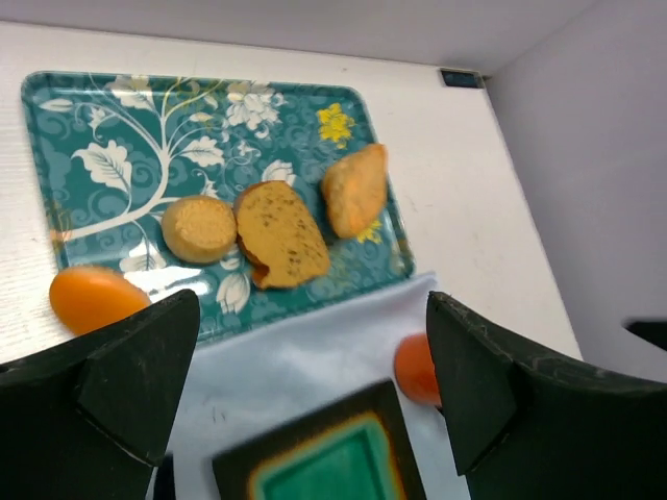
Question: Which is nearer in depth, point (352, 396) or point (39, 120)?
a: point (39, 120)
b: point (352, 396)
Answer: a

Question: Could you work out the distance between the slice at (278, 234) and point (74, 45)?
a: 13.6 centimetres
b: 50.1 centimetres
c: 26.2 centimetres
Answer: c

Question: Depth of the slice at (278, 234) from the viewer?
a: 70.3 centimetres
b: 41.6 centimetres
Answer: b

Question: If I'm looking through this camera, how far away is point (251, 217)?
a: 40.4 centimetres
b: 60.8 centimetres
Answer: a

